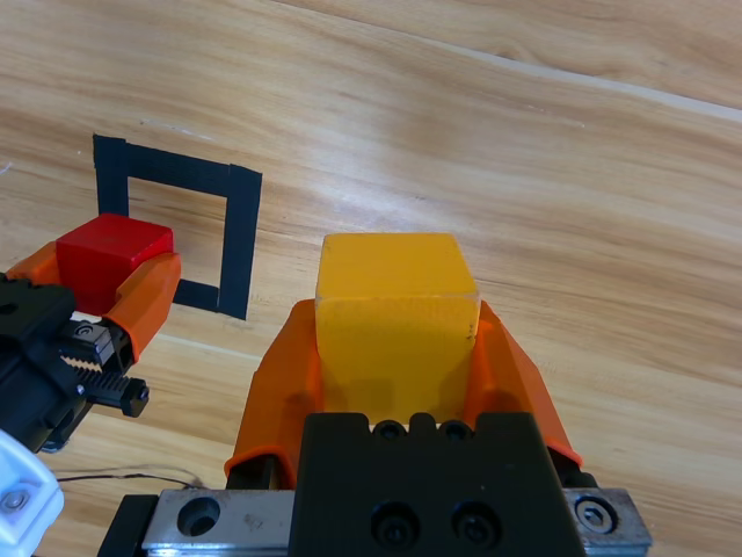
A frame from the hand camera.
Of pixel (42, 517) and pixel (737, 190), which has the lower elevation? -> Pixel (737, 190) is lower.
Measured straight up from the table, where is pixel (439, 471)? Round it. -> It's 0.21 meters up.
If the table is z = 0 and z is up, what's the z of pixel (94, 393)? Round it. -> Its height is 0.12 meters.
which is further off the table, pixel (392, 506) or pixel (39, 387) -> Pixel (392, 506) is higher.
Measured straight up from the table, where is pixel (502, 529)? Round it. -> Its height is 0.22 meters.
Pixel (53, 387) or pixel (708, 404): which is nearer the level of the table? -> Pixel (708, 404) is lower.
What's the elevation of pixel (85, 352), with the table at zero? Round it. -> Its height is 0.12 meters.
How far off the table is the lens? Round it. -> It's 0.26 meters up.
